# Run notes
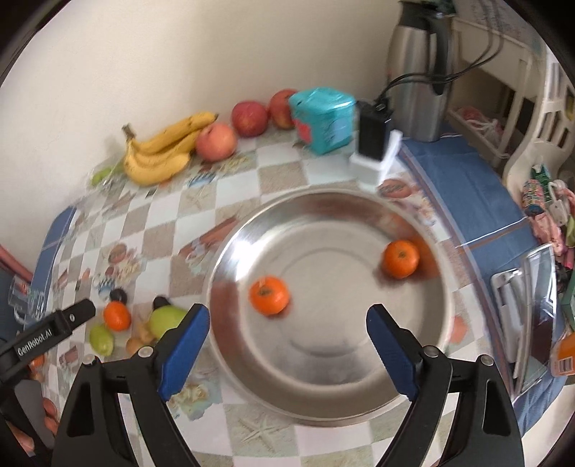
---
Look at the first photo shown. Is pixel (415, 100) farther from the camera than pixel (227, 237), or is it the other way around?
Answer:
pixel (415, 100)
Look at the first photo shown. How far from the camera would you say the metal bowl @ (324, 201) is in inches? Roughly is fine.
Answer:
~9 inches
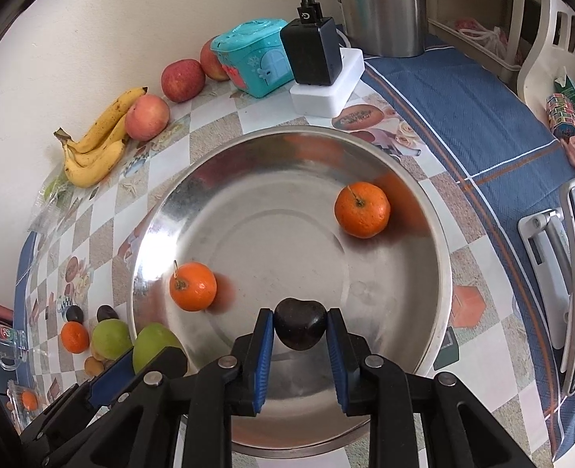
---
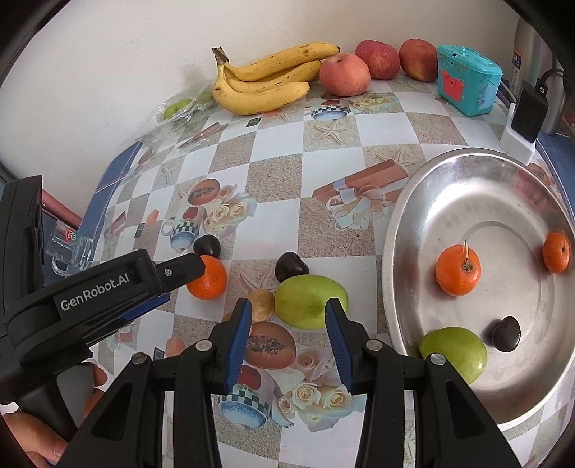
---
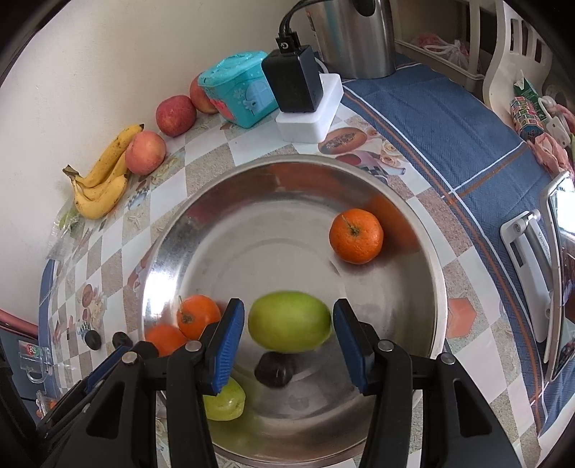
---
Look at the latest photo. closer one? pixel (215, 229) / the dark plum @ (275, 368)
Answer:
the dark plum @ (275, 368)
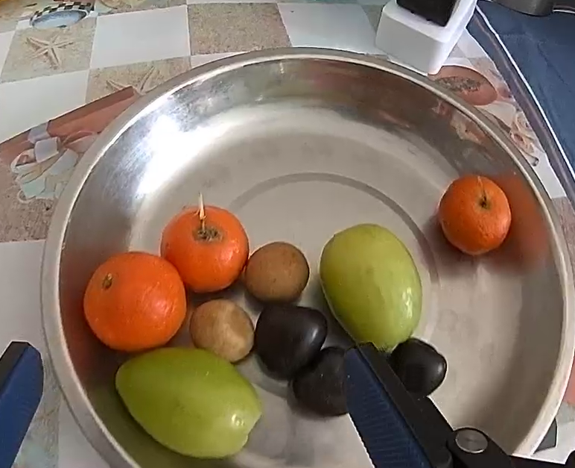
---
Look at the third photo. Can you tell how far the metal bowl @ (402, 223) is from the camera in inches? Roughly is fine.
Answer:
~5 inches
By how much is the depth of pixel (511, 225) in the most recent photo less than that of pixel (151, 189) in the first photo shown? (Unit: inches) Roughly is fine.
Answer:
6 inches
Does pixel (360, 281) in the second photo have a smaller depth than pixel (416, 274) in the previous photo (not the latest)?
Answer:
nope
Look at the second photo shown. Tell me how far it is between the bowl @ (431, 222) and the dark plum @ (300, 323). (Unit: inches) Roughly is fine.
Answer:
~4 inches
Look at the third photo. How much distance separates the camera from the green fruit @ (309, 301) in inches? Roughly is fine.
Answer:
~5 inches
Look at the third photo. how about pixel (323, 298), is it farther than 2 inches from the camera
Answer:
yep
